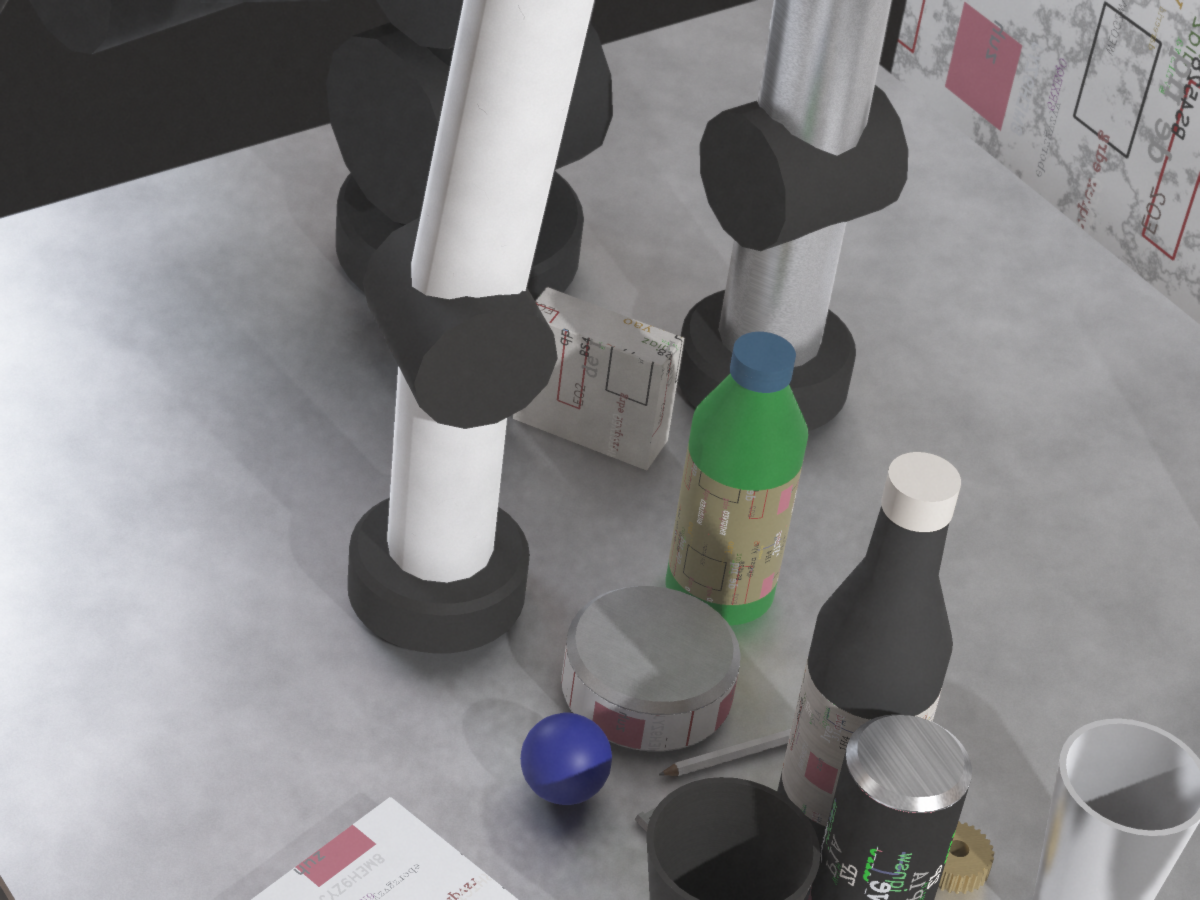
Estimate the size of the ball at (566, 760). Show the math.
Actual size ≈ 4.2 cm
Edges: (566, 713), (566, 804)
Size in the image = 804 - 713 = 91 px
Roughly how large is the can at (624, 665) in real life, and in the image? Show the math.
Actual size ≈ 8.3 cm
Edges: (564, 657), (736, 680)
Size in the image = sqrt((736 - 564)^2 + (680 - 657)^2) = 174 px
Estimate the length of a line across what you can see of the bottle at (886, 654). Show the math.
Actual size ≈ 5.8 cm
Edges: (813, 636), (946, 669)
Size in the image = sqrt((946 - 813)^2 + (669 - 636)^2) = 137 px
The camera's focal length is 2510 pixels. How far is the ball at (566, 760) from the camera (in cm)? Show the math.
Distance = focal length * actual size / size in the image = 2510 * 4.2 / 91 = 115.8 cm
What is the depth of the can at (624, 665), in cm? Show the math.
Distance = focal length * actual size / size in the image = 2510 * 8.3 / 174 = 119.7 cm
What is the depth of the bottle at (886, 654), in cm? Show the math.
Distance = focal length * actual size / size in the image = 2510 * 5.8 / 137 = 106.3 cm
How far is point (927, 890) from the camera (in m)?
1.069
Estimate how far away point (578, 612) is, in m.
1.227
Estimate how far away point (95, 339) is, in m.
1.390
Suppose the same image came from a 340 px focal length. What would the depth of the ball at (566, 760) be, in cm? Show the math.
Distance = focal length * actual size / size in the image = 340 * 4.2 / 91 = 15.7 cm
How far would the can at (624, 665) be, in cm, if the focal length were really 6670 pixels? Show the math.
Distance = focal length * actual size / size in the image = 6670 * 8.3 / 174 = 318.2 cm
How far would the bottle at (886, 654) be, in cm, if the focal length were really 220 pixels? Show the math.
Distance = focal length * actual size / size in the image = 220 * 5.8 / 137 = 9.3 cm
